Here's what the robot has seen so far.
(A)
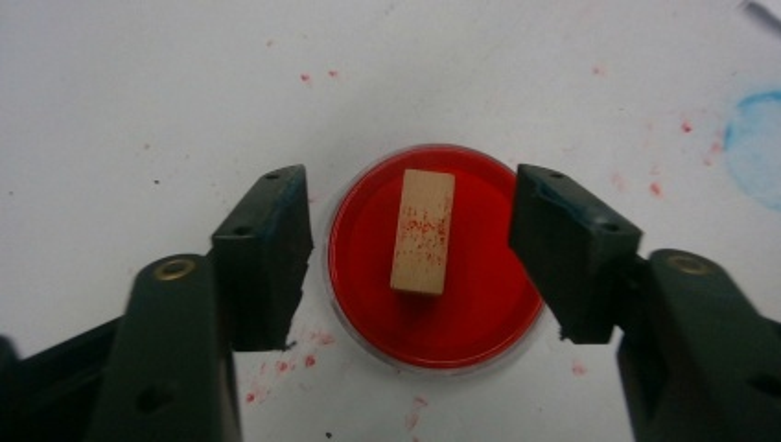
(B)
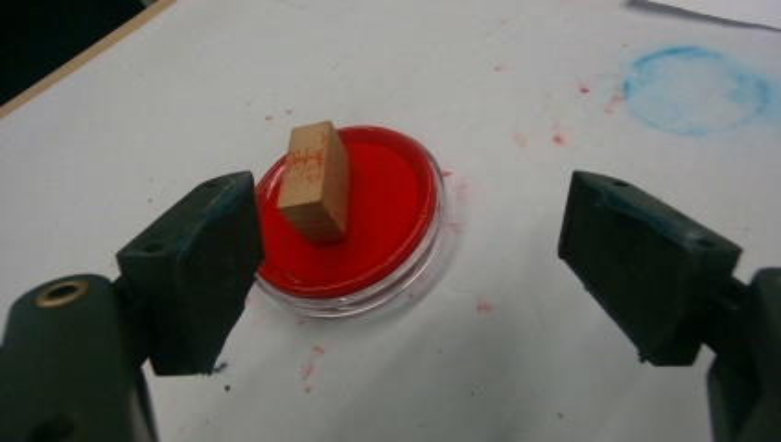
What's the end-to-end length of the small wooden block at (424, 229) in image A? 35 millimeters
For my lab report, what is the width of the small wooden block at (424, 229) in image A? 15 millimeters
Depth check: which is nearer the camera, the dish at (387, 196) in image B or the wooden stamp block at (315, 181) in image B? the wooden stamp block
